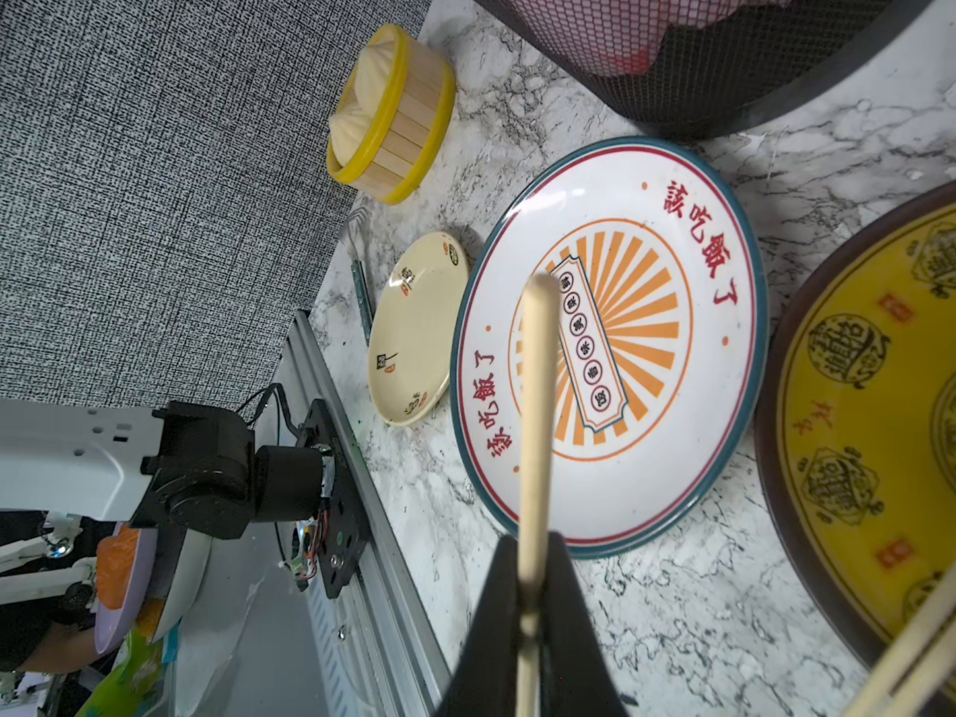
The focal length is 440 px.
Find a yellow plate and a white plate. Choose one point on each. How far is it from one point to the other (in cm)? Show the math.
Yellow plate: pixel (409, 344), depth ≈ 39.5 cm
White plate: pixel (629, 220), depth ≈ 24.2 cm
Offset in the image plane ≈ 17.9 cm
Depth offset = 39.5 - 24.2 = 15.3 cm
Distance = √(offset in the image plane² + depth offset²) = √(17.9² + 15.3²) = 23.5 cm
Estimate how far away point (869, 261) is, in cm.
15.2
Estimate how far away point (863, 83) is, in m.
0.179
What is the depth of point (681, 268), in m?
0.211
